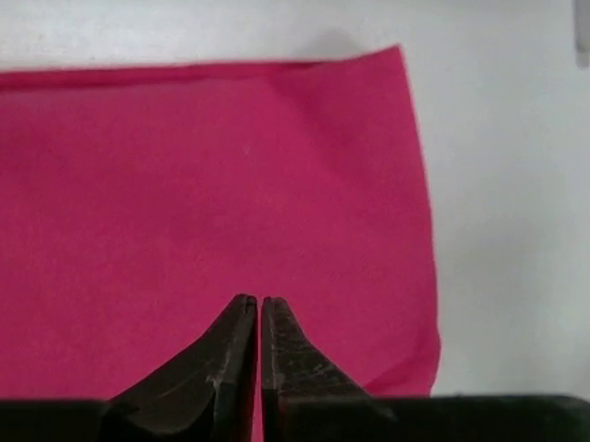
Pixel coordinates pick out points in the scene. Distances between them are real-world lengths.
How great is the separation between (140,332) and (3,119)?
0.419 ft

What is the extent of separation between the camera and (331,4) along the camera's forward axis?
404mm

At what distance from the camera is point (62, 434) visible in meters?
0.032

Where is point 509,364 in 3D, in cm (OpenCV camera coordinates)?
(20.6, 13.8, 52.2)

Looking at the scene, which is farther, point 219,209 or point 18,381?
point 219,209

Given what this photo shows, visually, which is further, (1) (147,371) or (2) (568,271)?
(2) (568,271)

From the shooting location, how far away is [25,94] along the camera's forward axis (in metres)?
0.269

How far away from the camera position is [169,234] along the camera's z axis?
0.304m

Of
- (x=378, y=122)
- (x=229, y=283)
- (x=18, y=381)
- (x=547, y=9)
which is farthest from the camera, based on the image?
(x=547, y=9)

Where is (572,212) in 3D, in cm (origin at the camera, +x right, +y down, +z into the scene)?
(29.9, -0.9, 59.4)

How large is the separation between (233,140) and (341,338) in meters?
0.144

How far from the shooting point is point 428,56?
0.464 meters

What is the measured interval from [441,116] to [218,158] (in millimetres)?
233

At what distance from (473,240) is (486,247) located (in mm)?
20

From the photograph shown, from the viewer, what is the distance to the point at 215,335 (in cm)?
10.9

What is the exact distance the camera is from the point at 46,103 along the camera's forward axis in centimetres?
27.3

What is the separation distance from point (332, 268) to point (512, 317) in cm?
25.6

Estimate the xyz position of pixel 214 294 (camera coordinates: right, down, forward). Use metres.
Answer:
(-0.047, 0.043, 0.313)

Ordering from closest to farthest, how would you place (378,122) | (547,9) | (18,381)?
(18,381) < (378,122) < (547,9)

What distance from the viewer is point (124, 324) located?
11.43 inches

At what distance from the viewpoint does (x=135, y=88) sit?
0.304 m

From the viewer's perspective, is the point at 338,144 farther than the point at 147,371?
Yes

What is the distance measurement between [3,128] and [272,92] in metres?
0.163
